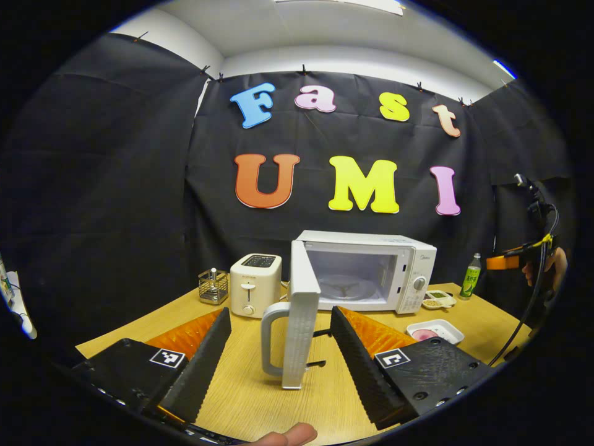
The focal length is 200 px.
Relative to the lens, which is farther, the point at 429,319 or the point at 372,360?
the point at 429,319

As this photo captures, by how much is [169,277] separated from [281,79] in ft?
4.431

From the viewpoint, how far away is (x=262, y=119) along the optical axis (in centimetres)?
87.4

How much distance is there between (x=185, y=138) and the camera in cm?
78.4

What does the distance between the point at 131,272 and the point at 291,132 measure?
3.333ft

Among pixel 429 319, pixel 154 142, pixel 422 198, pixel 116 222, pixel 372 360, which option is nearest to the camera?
pixel 372 360

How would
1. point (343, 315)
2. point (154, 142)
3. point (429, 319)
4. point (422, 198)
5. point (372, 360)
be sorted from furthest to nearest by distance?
point (422, 198)
point (154, 142)
point (429, 319)
point (343, 315)
point (372, 360)

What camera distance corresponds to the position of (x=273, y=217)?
0.860m

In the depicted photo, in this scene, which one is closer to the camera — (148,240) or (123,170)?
(123,170)

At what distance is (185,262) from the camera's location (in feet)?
2.800

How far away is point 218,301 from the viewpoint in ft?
1.684

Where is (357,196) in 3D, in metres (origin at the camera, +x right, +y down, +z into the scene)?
(0.272, -0.133, 0.846)

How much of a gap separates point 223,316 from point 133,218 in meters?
0.758

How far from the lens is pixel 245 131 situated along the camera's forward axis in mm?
871

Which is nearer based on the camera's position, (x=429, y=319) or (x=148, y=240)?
(x=429, y=319)

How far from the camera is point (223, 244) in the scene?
865 millimetres

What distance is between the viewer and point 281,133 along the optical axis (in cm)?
87.4

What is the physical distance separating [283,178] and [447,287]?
94.0 centimetres

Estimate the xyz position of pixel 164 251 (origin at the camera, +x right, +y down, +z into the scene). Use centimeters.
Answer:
(-59.0, 14.2, 73.8)

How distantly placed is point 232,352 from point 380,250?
0.432 m

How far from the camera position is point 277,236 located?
0.860 m

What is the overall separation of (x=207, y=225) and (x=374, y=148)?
903 millimetres

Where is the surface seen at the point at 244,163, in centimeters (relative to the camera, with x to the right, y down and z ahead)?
(-24.0, -31.4, 86.2)
